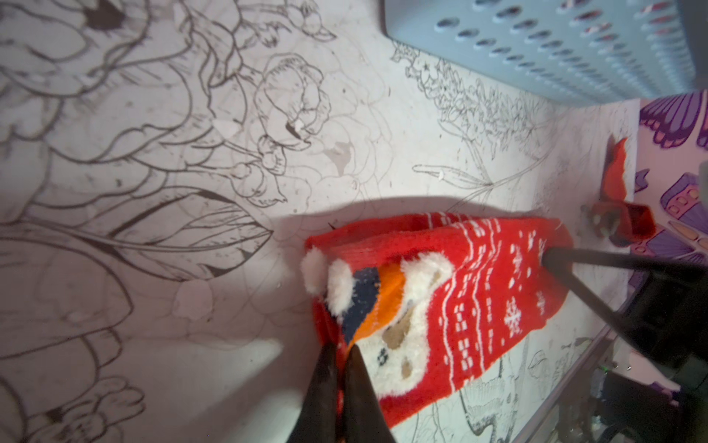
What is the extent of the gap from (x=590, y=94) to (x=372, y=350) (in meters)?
0.255

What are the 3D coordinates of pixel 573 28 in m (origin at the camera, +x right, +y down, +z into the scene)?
(0.099, -0.075, 0.105)

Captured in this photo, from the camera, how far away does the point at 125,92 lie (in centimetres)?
6.7

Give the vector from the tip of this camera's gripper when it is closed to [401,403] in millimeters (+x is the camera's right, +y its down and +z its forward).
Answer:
(25, 23, 10)

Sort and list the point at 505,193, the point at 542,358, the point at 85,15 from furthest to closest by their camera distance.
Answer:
1. the point at 542,358
2. the point at 505,193
3. the point at 85,15

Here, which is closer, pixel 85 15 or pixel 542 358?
pixel 85 15

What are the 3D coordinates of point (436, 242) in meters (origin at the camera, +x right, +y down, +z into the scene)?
(0.041, 0.010, 0.107)

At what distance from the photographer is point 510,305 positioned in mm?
164

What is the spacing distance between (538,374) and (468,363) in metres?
0.188

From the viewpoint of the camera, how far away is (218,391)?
8.4 cm

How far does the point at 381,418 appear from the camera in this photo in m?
0.061

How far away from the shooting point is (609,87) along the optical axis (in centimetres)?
18.2

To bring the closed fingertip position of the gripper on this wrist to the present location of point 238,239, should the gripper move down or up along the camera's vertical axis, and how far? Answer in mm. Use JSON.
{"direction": "up", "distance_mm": 43}

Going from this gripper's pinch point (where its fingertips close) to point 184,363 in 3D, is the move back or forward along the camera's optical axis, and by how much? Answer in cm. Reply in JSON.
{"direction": "back", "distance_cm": 1.7}

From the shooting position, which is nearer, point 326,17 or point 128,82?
point 128,82

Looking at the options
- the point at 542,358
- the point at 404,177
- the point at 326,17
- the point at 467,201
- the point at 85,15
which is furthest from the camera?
the point at 542,358

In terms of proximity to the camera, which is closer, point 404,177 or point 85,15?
point 85,15

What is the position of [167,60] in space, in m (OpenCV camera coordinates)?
(-0.050, -0.042, 0.071)

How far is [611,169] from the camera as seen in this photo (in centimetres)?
33.8

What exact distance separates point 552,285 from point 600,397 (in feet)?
0.754

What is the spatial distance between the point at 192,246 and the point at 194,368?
0.037 m

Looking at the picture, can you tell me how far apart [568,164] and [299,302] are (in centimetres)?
31.4

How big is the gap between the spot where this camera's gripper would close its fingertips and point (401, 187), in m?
0.077

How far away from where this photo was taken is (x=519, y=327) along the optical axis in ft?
0.561

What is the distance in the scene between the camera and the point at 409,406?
10.7 cm

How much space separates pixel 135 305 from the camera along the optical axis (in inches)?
2.77

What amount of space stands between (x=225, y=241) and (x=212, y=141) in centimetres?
3.0
